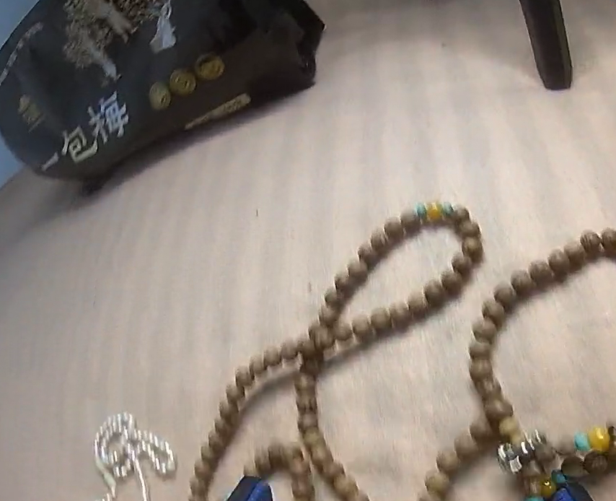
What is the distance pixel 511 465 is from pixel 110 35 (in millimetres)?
286

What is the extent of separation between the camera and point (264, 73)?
238mm

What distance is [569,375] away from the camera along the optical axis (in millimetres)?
104

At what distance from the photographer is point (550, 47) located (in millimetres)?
162

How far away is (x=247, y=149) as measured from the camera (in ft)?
0.783

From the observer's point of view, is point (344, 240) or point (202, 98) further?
point (202, 98)

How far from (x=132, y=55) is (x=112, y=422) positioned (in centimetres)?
20.1

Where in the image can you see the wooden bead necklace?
(379, 323)

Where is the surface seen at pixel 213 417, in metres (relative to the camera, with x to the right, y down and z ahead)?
(-0.038, 0.061, 0.159)

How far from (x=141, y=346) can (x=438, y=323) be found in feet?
0.470

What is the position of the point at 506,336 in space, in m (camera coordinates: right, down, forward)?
(0.058, 0.024, 0.119)

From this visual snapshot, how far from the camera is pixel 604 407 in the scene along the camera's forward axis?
0.094 metres

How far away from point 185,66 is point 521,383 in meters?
0.231

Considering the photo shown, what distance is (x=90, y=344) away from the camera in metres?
0.231

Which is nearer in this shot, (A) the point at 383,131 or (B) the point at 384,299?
(B) the point at 384,299

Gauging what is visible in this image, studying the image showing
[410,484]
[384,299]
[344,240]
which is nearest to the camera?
[410,484]

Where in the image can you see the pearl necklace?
[127,482]

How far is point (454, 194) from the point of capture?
0.513 feet

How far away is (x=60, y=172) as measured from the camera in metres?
0.313
